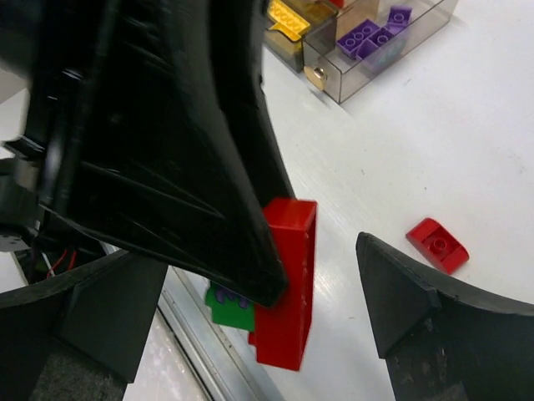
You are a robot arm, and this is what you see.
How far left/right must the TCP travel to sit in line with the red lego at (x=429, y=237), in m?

right 0.175 metres

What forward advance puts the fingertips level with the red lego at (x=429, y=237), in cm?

11.7 centimetres

